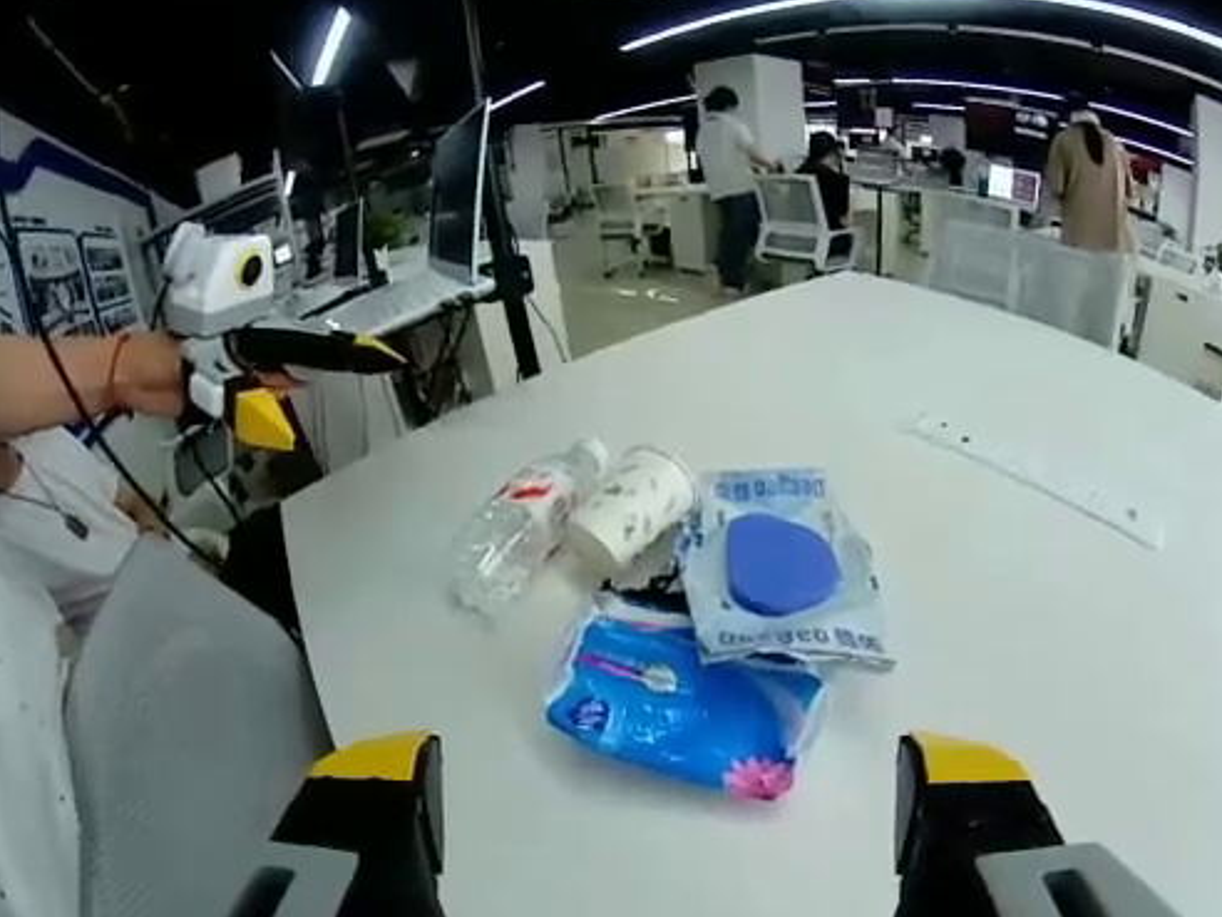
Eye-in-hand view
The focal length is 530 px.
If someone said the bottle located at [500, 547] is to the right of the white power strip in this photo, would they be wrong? Yes
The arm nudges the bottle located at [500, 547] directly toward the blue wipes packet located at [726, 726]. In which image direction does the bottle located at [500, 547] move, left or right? Right
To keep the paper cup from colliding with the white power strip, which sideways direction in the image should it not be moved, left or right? Right
